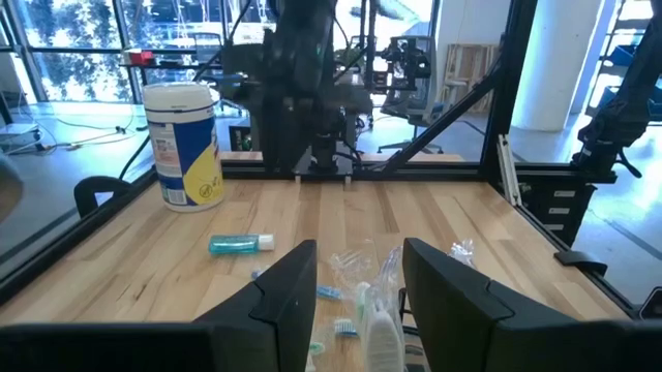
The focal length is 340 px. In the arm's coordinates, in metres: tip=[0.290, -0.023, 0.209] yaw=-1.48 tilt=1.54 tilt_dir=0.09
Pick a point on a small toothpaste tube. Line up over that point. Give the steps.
Small toothpaste tube: at (246, 243)
Spot straight below the gripper: below the image
Offset right in the image: about -0.131 m
Offset up in the image: about 0.319 m
Image right, in the arm's axes = (cos(yaw), sin(yaw)) = (cos(-1.48), sin(-1.48)) = (0.091, -0.996)
Image up, in the arm's axes = (-sin(yaw), cos(yaw)) = (0.996, 0.091)
Move = offset right * image right + offset up * image up = -0.131 * (0.091, -0.996) + 0.319 * (0.996, 0.091) = (0.306, 0.160) m
Target = tip + move = (0.290, -0.023) + (0.306, 0.160) = (0.596, 0.137) m
Length of the move = sqrt(0.306^2 + 0.160^2) = 0.345 m
Lined up before moving (within 0.02 m)? 0.345 >= 0.02, so no
